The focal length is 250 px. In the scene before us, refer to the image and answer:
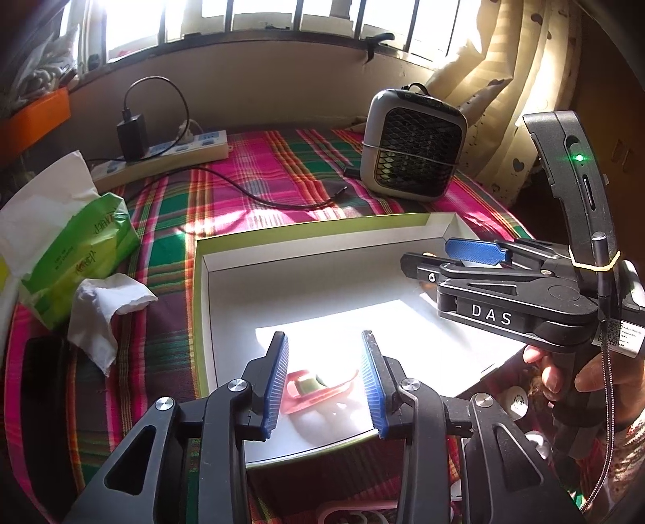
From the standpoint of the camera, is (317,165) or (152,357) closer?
(152,357)

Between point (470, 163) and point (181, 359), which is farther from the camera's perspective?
point (470, 163)

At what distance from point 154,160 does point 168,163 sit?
2.4cm

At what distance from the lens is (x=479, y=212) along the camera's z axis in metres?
0.313

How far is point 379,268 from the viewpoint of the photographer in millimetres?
208

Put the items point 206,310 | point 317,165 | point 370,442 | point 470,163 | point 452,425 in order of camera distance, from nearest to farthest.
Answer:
point 452,425
point 370,442
point 206,310
point 317,165
point 470,163

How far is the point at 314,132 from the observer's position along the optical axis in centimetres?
43.1

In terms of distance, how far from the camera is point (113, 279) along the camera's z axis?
154mm

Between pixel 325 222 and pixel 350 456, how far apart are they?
6.34 inches

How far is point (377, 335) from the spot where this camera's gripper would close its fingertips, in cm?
5.5

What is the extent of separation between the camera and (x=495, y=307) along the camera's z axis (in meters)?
0.090

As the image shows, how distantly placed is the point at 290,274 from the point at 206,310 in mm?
70

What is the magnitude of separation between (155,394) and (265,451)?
3.12 inches

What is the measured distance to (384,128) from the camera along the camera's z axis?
0.225 meters

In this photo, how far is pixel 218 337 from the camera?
151 mm

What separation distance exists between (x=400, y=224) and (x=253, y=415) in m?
0.193

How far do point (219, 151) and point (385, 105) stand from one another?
0.237 m

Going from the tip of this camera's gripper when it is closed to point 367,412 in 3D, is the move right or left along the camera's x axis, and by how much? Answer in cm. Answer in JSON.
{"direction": "right", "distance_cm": 2.8}

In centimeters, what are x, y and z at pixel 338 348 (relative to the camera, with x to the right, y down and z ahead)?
(1.1, 4.9, 15.8)

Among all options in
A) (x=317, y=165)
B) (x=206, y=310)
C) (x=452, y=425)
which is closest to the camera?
(x=452, y=425)

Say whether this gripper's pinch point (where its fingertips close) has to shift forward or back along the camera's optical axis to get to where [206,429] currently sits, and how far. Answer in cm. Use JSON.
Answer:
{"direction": "back", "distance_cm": 7.5}

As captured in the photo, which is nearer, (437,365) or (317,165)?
(437,365)

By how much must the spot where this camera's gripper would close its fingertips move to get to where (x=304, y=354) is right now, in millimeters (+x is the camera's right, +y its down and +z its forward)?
(-11, 17, 22)

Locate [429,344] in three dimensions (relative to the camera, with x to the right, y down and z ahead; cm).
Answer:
(7.9, 5.2, 16.6)

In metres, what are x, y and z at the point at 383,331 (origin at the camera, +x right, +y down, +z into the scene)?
(0.044, 0.041, 0.170)

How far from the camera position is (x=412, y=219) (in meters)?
0.212

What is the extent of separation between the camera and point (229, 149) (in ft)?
1.122
